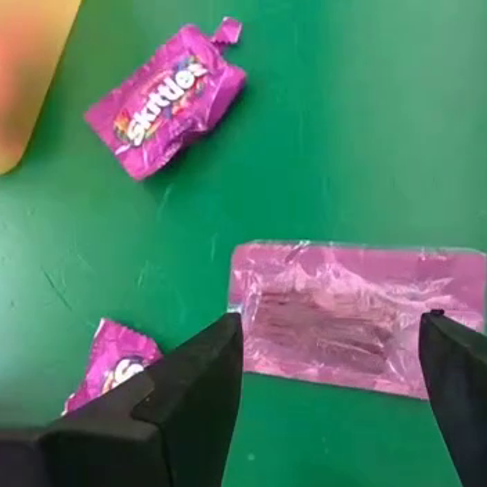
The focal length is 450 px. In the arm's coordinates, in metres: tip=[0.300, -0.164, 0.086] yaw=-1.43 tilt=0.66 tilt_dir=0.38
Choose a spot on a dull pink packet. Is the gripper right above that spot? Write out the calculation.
Dull pink packet: pixel (360, 317)
Where the gripper would land: (353, 355)
Error right in the image ≈ 0.003 m
Error up in the image ≈ 0.017 m
Image right, in the arm's axes = (cos(yaw), sin(yaw)) = (cos(-1.43), sin(-1.43)) = (0.140, -0.990)
Image up, in the arm's axes = (-sin(yaw), cos(yaw)) = (0.990, 0.140)
Move = error right × image right + error up × image up = 0.003 × (0.140, -0.990) + 0.017 × (0.990, 0.140) = (0.017, -0.001) m
Target = tip + move = (0.300, -0.164) + (0.017, -0.001) = (0.317, -0.165) m
Length of the move = √(0.017² + (-0.001)²) = 0.017 m
Lined up (within 0.02 m)? 0.017 < 0.02, so yes
